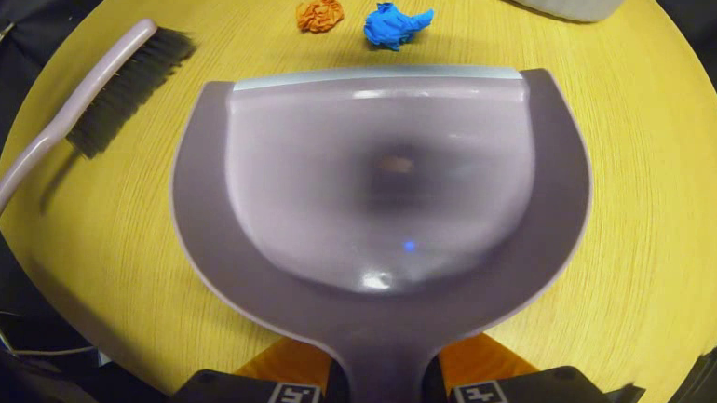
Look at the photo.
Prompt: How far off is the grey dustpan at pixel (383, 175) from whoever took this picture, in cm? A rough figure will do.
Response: Its depth is about 15 cm.

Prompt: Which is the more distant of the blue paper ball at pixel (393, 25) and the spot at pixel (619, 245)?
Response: It would be the blue paper ball at pixel (393, 25).

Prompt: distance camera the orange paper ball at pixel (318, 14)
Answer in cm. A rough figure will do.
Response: 18 cm.

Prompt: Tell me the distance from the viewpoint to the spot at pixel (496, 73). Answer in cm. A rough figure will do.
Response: Approximately 14 cm.

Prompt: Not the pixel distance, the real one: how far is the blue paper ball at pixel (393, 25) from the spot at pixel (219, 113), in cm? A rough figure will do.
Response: Roughly 13 cm in a straight line.

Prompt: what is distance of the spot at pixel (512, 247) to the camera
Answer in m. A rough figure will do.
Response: 0.12 m.

